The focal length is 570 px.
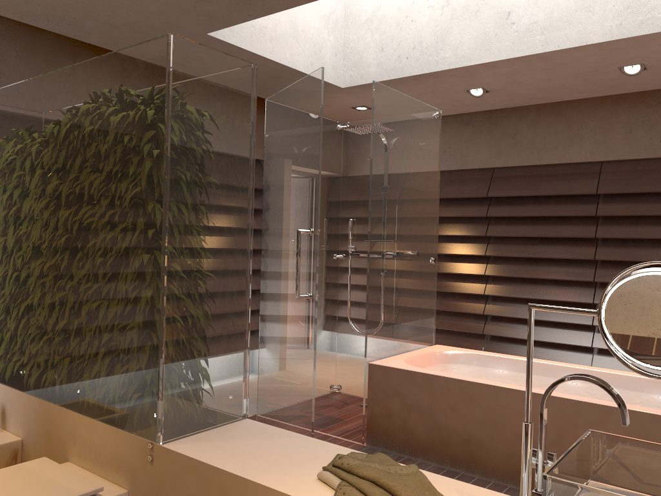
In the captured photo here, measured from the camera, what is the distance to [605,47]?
3.62m

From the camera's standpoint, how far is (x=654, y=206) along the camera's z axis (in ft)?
15.4

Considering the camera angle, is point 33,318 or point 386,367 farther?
point 386,367

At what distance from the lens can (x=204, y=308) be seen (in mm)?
1781

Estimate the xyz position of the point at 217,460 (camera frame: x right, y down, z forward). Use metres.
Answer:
(-0.31, 0.58, 1.57)

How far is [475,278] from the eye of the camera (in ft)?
18.6

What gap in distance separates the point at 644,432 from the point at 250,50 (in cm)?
320

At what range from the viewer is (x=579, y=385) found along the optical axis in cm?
339

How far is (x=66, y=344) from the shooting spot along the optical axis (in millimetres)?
1994

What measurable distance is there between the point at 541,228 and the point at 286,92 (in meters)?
2.84

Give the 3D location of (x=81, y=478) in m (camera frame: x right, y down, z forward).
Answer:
(-0.76, 0.70, 1.74)

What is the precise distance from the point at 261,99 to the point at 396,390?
3.27m

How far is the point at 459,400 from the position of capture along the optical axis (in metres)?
3.09

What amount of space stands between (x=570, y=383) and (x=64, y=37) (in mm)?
4005

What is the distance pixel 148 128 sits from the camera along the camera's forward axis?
67.7 inches

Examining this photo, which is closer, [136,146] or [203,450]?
[203,450]

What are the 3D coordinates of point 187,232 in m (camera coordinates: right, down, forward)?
(-0.43, -0.05, 1.72)

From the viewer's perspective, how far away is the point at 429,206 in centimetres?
405

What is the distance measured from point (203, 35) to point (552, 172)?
3351 millimetres

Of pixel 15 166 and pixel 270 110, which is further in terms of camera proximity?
pixel 270 110

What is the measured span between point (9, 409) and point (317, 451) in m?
1.37

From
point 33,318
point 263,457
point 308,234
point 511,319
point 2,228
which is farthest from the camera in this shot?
point 511,319

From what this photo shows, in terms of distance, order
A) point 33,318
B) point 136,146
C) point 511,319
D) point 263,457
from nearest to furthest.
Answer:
point 263,457
point 136,146
point 33,318
point 511,319
